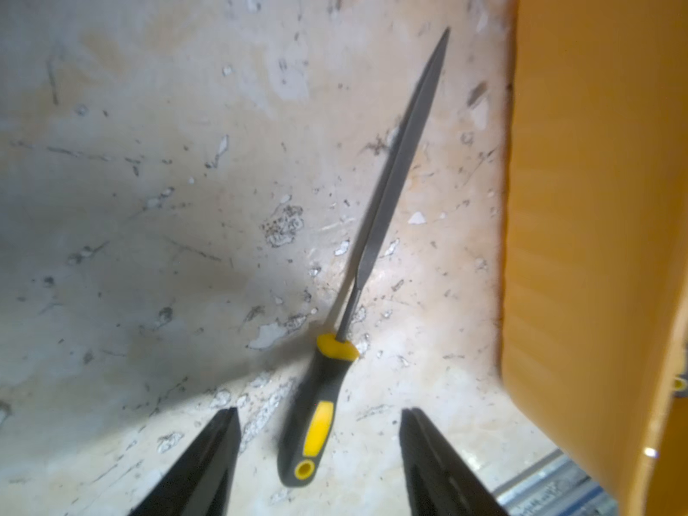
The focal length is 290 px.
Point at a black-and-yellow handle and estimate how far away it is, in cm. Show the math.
Pixel: (308, 428)
Opposite edges: (287, 485), (339, 341)
Span in the image = √((339 − 287)² + (485 − 341)²) = 153 px
Physical span ≈ 5.8 cm
Distance = focal length × physical span ÷ span in the image = 290 × 5.8 ÷ 153 = 11.0 cm
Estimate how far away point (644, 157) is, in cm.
7.9
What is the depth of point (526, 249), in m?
0.125
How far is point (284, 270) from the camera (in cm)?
10.8
